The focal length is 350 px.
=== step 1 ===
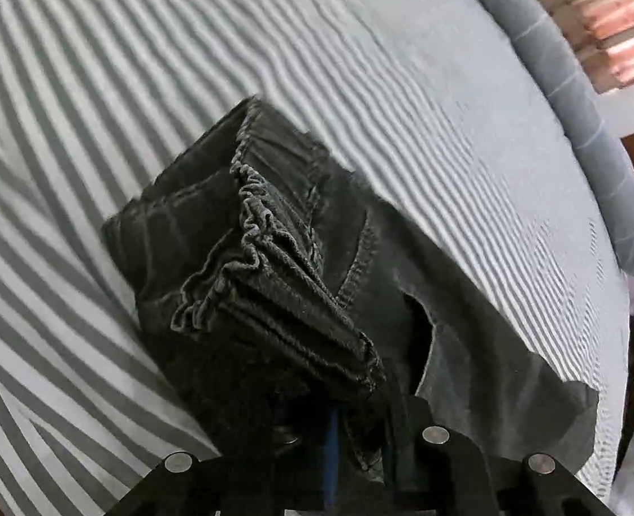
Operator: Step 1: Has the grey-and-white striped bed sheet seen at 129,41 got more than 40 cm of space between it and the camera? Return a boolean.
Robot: False
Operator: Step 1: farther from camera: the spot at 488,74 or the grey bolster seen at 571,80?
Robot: When the spot at 488,74 and the grey bolster seen at 571,80 are compared by camera distance, the farther is the grey bolster seen at 571,80.
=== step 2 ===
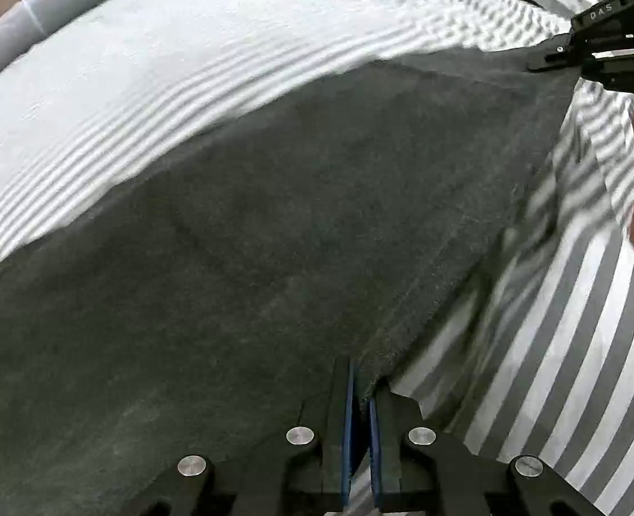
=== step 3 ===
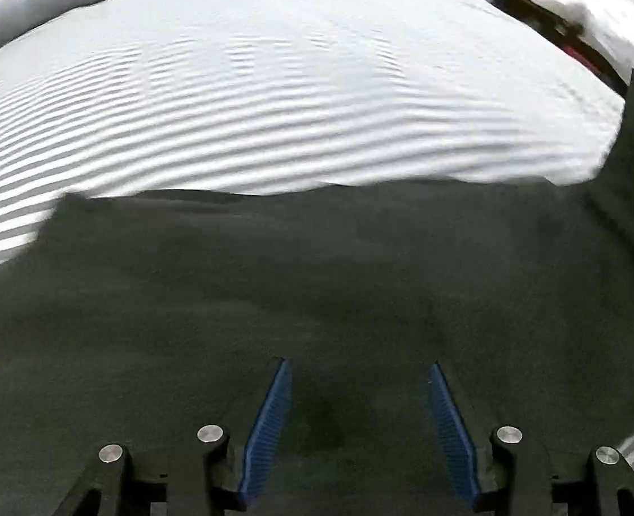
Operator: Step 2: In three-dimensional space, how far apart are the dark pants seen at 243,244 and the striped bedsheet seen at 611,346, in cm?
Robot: The 3D distance between the dark pants seen at 243,244 and the striped bedsheet seen at 611,346 comes to 17.4 cm.
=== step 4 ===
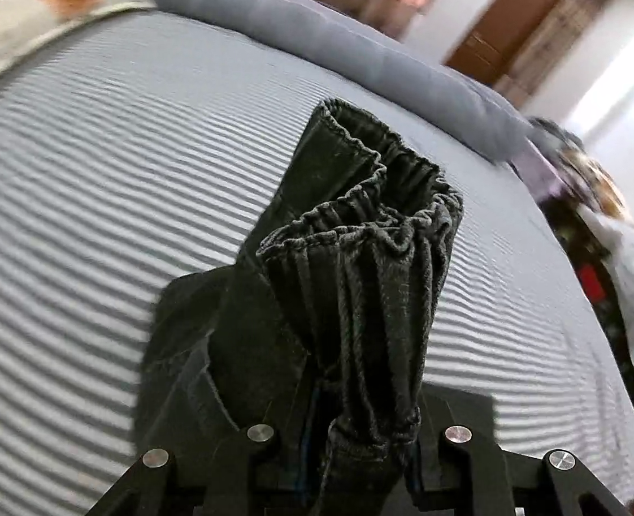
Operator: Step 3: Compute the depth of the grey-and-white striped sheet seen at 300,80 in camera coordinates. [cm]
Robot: From the look of it, the grey-and-white striped sheet seen at 300,80 is 29.9 cm from the camera.
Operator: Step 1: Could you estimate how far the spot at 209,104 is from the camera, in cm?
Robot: Relative to the camera, the spot at 209,104 sits at a depth of 20.9 cm.
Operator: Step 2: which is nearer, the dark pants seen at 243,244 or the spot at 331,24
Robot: In the depth comparison of the dark pants seen at 243,244 and the spot at 331,24, the closer one is the dark pants seen at 243,244.
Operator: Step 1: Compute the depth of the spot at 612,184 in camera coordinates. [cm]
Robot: Seen from the camera, the spot at 612,184 lies at a depth of 80.6 cm.
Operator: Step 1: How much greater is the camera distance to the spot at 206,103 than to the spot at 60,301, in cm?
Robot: From the viewpoint, the spot at 206,103 is farther than the spot at 60,301 by approximately 7.2 cm.
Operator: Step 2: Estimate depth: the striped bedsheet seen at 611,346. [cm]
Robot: From where the picture was taken, the striped bedsheet seen at 611,346 is about 10.5 cm away.
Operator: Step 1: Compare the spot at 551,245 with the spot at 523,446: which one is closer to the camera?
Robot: Comparing the spot at 551,245 and the spot at 523,446, the smaller distance from the camera belongs to the spot at 523,446.
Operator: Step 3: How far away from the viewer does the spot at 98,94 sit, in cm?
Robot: From the lens, the spot at 98,94 is about 28.4 cm away.
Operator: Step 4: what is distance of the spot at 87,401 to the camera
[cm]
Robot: The distance from the camera to the spot at 87,401 comes out to 19.5 cm.
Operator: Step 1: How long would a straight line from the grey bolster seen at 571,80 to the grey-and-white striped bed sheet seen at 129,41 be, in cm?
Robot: As the crow flies, the grey bolster seen at 571,80 to the grey-and-white striped bed sheet seen at 129,41 is 108.7 cm.
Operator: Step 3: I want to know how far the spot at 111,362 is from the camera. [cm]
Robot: The spot at 111,362 is at a depth of 13.6 cm.
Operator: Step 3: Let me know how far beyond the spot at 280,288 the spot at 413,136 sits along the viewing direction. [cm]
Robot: Subtracting the depth of the spot at 280,288 from that of the spot at 413,136 gives 9.8 cm.
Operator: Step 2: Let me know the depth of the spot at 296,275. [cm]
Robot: The distance between the lens and the spot at 296,275 is 15.3 cm.
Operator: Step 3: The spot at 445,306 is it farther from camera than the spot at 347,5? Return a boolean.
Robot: False
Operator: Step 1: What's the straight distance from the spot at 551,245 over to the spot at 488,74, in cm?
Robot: The actual distance between the spot at 551,245 and the spot at 488,74 is close to 32.3 cm.
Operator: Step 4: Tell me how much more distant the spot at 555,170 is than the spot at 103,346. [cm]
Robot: The extra depth of the spot at 555,170 over the spot at 103,346 is 169.0 cm.
